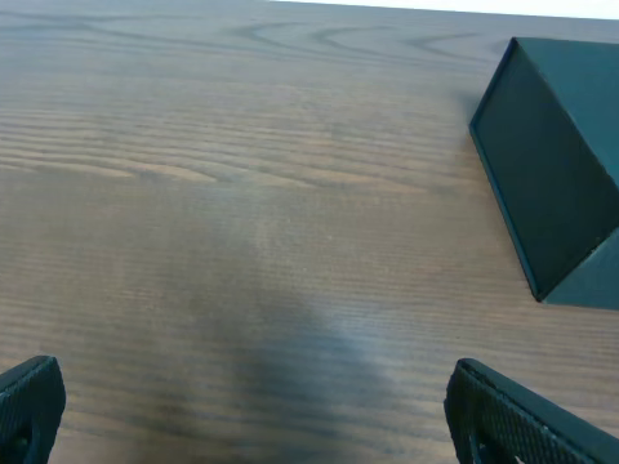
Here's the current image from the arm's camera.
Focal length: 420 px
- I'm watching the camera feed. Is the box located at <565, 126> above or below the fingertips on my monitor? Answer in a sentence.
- The box located at <565, 126> appears above the fingertips in the image.
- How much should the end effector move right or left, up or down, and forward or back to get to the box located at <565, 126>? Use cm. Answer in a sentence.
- You'd move 18 cm to the right, 2 cm up and 18 cm forward.
